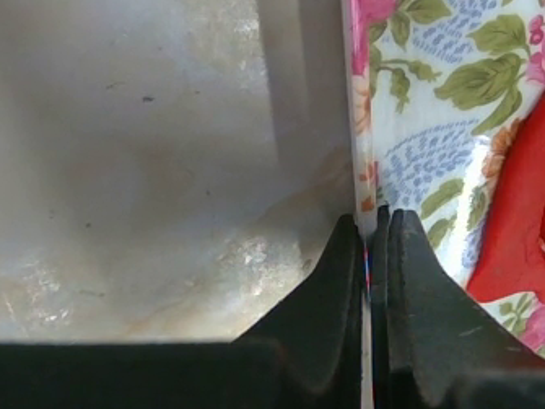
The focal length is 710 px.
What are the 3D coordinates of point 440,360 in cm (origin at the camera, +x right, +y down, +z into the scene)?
(1.8, 1.7, 7.5)

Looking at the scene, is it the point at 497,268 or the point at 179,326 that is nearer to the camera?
the point at 179,326

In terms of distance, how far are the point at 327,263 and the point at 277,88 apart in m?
0.032

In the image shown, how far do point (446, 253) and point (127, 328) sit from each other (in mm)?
75

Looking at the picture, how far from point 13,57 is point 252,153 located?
44 millimetres

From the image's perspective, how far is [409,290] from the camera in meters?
0.099

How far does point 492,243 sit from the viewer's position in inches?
6.75

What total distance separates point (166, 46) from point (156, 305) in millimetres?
53

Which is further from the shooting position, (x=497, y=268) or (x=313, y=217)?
(x=497, y=268)

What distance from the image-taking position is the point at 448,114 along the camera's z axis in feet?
0.461

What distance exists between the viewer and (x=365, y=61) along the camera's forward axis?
12.1 cm

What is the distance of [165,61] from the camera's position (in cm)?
11.0

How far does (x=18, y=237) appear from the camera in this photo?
0.117 metres

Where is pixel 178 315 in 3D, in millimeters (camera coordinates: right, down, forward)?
(-18, 21, 144)

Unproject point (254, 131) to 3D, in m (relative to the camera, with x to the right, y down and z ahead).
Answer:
(-0.003, -0.013, 0.126)

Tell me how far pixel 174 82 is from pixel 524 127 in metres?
0.084

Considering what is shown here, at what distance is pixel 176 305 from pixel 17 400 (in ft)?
0.353

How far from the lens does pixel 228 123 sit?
0.122 m

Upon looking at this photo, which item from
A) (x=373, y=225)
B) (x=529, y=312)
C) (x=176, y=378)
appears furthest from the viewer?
(x=529, y=312)

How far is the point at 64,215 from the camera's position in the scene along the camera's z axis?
0.390 feet

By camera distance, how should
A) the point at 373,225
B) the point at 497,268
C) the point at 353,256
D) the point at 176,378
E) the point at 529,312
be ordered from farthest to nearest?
1. the point at 529,312
2. the point at 497,268
3. the point at 373,225
4. the point at 353,256
5. the point at 176,378

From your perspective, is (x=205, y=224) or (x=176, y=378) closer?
(x=176, y=378)

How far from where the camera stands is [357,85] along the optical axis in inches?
4.82
